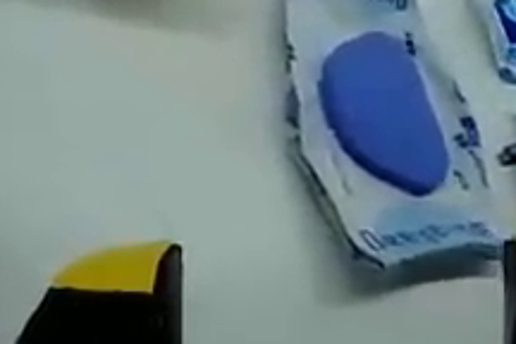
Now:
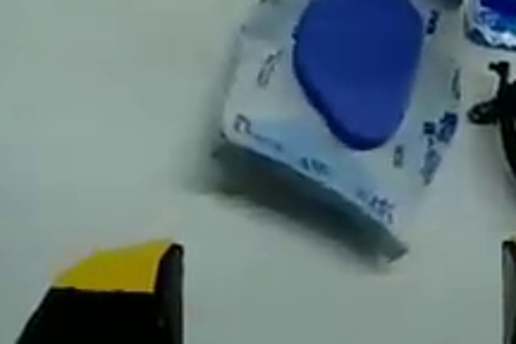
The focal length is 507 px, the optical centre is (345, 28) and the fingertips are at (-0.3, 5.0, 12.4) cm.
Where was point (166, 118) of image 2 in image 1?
[200, 175]
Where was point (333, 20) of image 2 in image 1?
[358, 69]
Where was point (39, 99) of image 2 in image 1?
[76, 167]
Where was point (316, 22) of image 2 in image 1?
[341, 72]
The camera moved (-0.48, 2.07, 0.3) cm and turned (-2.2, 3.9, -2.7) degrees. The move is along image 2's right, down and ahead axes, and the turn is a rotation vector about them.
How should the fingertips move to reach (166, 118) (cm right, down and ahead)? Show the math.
Match in image 1: (200, 175)
Lens distortion: too large to triangulate
Depth ≈ 21.4 cm
Right of the camera ≈ -8.0 cm
Down from the camera ≈ 4.0 cm
From the fingertips = (right, down, depth) − fingertips = (-8.0, 4.0, 21.4) − (-0.3, 5.0, 12.4) = (-7.7, -1.0, 9.0) cm
Would the fingertips close on that exact spot? no
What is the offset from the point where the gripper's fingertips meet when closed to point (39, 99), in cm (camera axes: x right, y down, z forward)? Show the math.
Match in image 1: (76, 167)
Lens distortion: too large to triangulate
Depth ≈ 18.5 cm
Right of the camera ≈ -13.0 cm
Down from the camera ≈ 3.0 cm
From the fingertips = (right, down, depth) − fingertips = (-13.0, 3.0, 18.5) − (-0.3, 5.0, 12.4) = (-12.7, -2.0, 6.1) cm
Would the fingertips close on that exact spot? no
